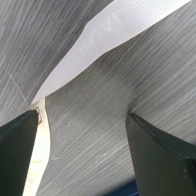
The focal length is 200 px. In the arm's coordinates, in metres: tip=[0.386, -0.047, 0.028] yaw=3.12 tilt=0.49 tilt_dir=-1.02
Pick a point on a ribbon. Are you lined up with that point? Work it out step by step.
Ribbon: pixel (123, 24)
Where the gripper would land: (85, 109)
Error right in the image ≈ 0.025 m
Error up in the image ≈ 0.067 m
Image right, in the arm's axes = (cos(yaw), sin(yaw)) = (cos(3.12), sin(3.12)) = (-1.000, 0.022)
Image up, in the arm's axes = (-sin(yaw), cos(yaw)) = (-0.022, -1.000)
Move = error right * image right + error up * image up = 0.025 * (-1.000, 0.022) + 0.067 * (-0.022, -1.000) = (-0.026, -0.066) m
Target = tip + move = (0.386, -0.047) + (-0.026, -0.066) = (0.360, -0.113) m
Distance to move = sqrt((-0.026)^2 + (-0.066)^2) = 0.071 m
Lined up (within 0.02 m)? 0.071 >= 0.02, so no
